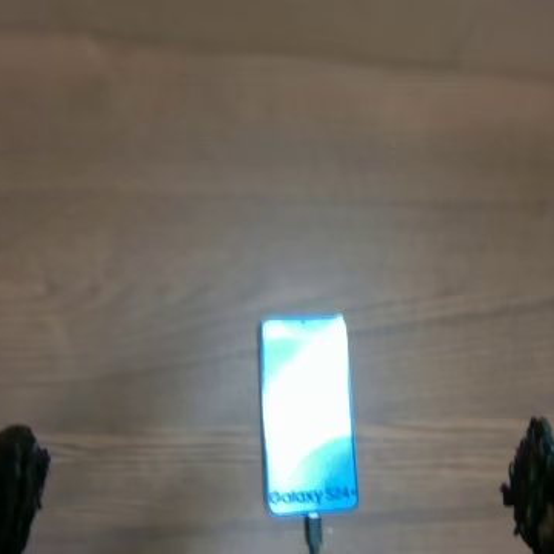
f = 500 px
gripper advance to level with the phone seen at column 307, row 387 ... 27 centimeters
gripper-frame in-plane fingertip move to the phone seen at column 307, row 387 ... right by 2 centimeters and down by 20 centimeters
